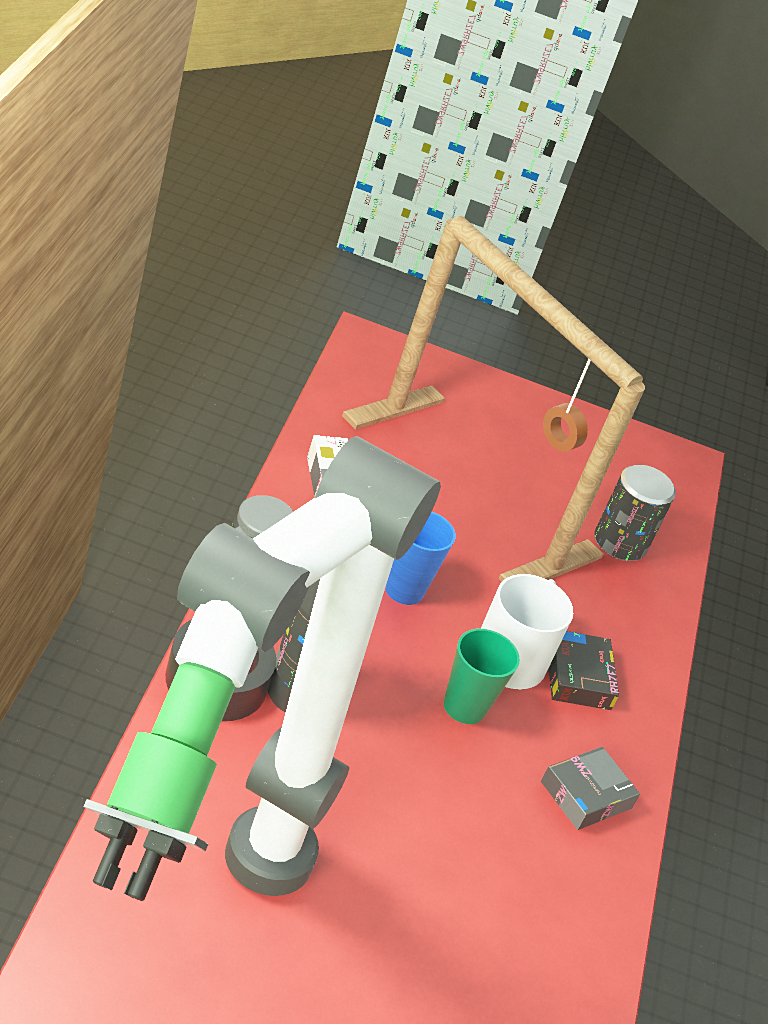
Could you estimate how far the can seen at column 634, row 512 is from the camera? Use a full sentence.
Answer: The scene depth at the can seen at column 634, row 512 is 2.13 m.
How far away does the mug seen at column 535, row 612 sit from the point where this was shot? Use a full sentence.
Answer: From the lens, the mug seen at column 535, row 612 is about 2.00 m away.
Which would the camera see as farther away: pixel column 243, row 457 or the cup seen at column 421, row 561? Use a full sentence.
Answer: Seen from the camera, of pixel column 243, row 457 and the cup seen at column 421, row 561 the further one is pixel column 243, row 457.
Tell me how far into the scene the box seen at column 584, row 671 sits, measured from the camera. Use a full sentence.
Answer: The distance between the lens and the box seen at column 584, row 671 is 1.98 m.
